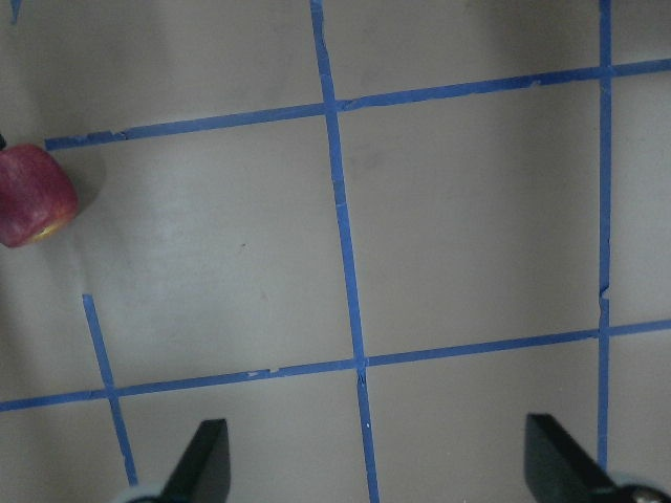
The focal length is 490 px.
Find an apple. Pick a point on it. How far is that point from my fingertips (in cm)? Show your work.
Where the fingertips would meet: pixel (373, 426), depth ≈ 16.0 cm
Apple: pixel (38, 196), depth ≈ 37.3 cm
Ahead = object depth - fingertip depth = 37.3 - 16.0 = 21.3 cm
Right of the fingertips ≈ -24.1 cm
Down from the fingertips ≈ -10.0 cm
Straight-line distance = sqrt(ahead^2 + right^2 + down^2) = sqrt(21.3^2 + (-24.1)^2 + (-10.0)^2) = 33.7 cm
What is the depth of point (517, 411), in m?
0.492
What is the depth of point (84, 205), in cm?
43.5
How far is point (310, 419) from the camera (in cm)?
49.0
